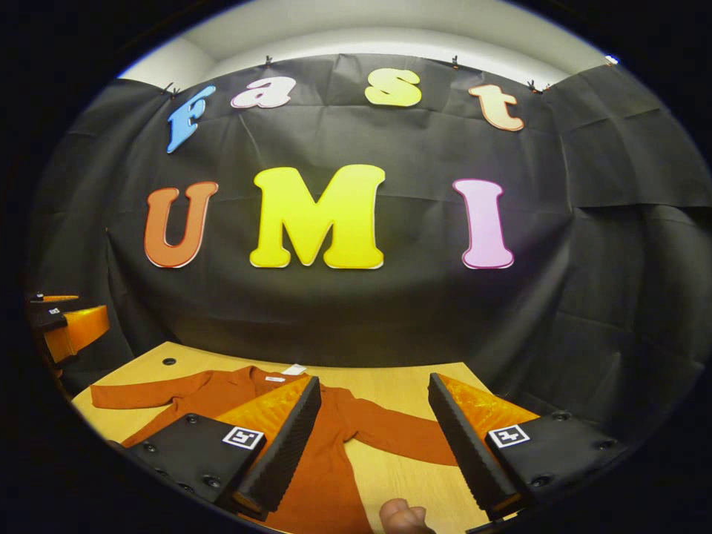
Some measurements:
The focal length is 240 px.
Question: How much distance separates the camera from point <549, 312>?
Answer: 0.62 m

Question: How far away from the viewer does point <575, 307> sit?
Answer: 0.53 m

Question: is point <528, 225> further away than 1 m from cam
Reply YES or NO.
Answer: NO

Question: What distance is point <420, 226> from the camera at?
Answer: 0.60 m

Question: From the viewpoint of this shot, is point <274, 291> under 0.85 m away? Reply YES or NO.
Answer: YES

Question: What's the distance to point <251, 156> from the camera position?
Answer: 0.60 m

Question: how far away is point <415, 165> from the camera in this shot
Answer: 0.62 m

